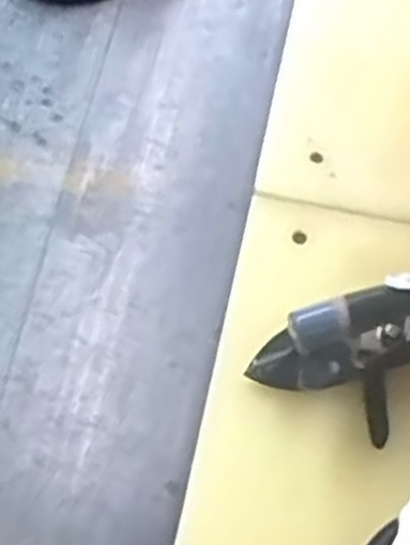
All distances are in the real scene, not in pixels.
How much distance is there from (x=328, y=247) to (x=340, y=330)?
0.154 metres

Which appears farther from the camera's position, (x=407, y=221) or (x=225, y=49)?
(x=225, y=49)

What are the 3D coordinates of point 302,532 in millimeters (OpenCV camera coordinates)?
(73, 197, 618)

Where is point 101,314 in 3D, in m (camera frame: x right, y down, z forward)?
(-0.091, 0.038, 0.756)

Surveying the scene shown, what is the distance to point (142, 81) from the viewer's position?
87.4 centimetres

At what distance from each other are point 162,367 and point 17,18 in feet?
1.350

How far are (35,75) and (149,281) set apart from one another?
257 mm

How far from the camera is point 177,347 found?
0.743m

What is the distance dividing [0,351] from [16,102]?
0.261 m

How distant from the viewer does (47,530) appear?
676mm

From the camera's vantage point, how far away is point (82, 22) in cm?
91.9

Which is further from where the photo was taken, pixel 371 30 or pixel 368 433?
pixel 371 30

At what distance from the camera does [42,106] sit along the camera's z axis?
0.864 metres

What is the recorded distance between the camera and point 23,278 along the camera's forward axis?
77.8 cm

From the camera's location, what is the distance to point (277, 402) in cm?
65.2

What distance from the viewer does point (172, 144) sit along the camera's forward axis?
0.841 meters

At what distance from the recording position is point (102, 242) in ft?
2.604

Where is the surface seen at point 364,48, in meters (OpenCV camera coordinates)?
(0.147, -0.203, 0.806)

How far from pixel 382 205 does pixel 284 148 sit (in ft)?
0.331

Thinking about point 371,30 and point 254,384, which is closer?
point 254,384

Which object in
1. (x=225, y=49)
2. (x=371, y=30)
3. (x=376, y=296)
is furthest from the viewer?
(x=225, y=49)

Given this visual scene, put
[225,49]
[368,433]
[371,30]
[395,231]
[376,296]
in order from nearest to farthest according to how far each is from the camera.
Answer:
1. [376,296]
2. [368,433]
3. [395,231]
4. [371,30]
5. [225,49]

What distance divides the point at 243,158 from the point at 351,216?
147 millimetres
